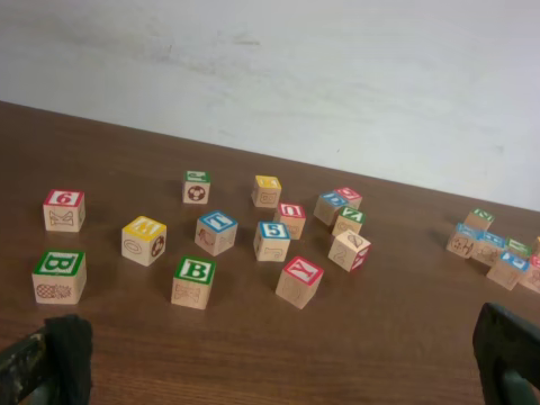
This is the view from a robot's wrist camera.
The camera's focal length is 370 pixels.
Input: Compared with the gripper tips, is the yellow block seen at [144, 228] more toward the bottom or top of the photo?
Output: Top.
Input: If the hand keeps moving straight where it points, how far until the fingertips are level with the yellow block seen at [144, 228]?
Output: 225 mm.
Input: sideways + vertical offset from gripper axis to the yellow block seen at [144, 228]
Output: 119 mm to the left and 99 mm down.
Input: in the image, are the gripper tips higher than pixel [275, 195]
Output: No.
